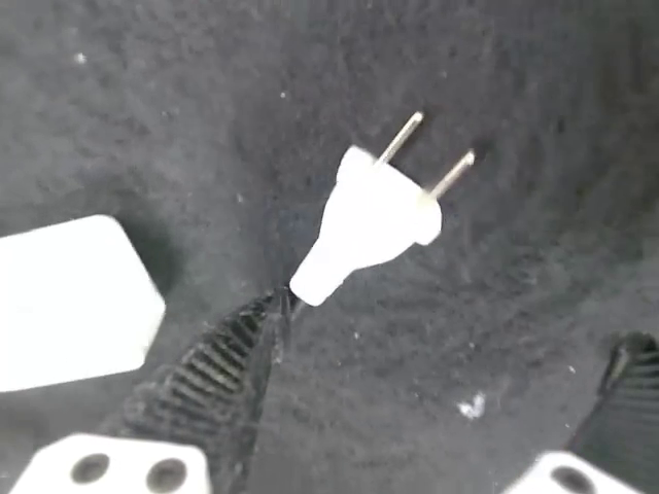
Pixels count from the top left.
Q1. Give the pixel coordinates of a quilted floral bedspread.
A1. This photo doesn't show any quilted floral bedspread.

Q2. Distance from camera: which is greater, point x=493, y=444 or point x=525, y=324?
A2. Point x=493, y=444.

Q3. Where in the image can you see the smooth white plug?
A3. x=377, y=220

